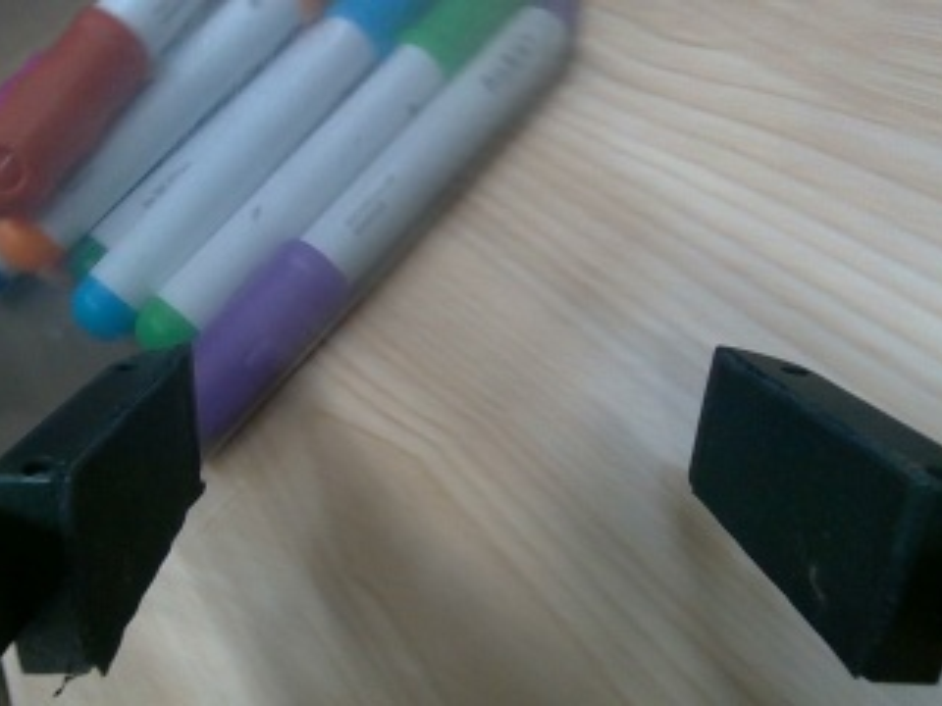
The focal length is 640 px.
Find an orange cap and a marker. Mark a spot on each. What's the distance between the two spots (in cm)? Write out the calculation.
Orange cap: pixel (60, 110), depth ≈ 12.7 cm
Marker: pixel (189, 195), depth ≈ 13.4 cm
Gap in the image plane ≈ 2.9 cm
Depth gap = 13.4 - 12.7 = 0.7 cm
Total distance = √(gap in the image plane² + depth gap²) = √(2.9² + 0.7²) = 3.0 cm
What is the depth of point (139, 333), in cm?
13.4
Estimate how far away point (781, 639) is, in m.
0.10
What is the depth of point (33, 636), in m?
0.07
